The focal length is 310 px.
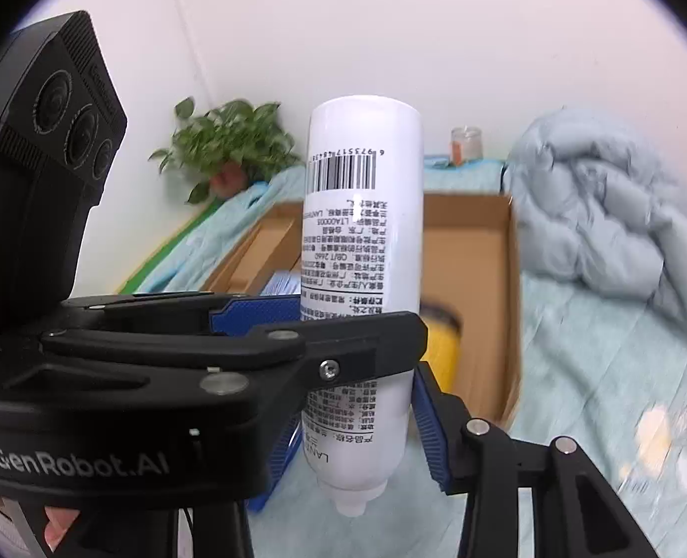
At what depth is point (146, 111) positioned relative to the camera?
2.449 feet

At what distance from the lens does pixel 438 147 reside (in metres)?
0.83

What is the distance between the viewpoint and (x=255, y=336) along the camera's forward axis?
0.07 meters

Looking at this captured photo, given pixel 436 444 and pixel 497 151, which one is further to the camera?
pixel 497 151

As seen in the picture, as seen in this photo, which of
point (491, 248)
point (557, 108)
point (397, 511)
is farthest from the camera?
point (557, 108)

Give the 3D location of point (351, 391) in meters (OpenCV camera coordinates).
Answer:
(0.002, 0.036, 0.094)

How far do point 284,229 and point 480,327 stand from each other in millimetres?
364

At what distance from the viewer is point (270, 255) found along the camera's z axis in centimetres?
48.2

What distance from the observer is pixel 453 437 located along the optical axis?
2.77 inches

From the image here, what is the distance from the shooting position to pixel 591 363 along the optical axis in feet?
0.80

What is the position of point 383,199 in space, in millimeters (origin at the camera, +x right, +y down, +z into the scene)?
(12, -24, 90)

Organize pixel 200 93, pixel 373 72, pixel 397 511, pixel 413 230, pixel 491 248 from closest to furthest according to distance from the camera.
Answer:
1. pixel 413 230
2. pixel 397 511
3. pixel 491 248
4. pixel 373 72
5. pixel 200 93

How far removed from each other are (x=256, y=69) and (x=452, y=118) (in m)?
0.66

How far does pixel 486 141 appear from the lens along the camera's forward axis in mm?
748

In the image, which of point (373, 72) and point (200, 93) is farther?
point (200, 93)

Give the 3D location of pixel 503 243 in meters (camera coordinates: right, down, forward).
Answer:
(0.249, -0.057, 0.430)

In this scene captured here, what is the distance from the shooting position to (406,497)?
23.5cm

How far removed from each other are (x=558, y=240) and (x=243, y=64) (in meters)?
1.05

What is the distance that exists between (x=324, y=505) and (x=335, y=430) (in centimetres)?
22.9

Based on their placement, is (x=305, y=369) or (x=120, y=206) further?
(x=120, y=206)

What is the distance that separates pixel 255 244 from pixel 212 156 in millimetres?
475

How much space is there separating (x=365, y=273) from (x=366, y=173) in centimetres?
3.1

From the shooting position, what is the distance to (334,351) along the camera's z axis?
2.84 inches
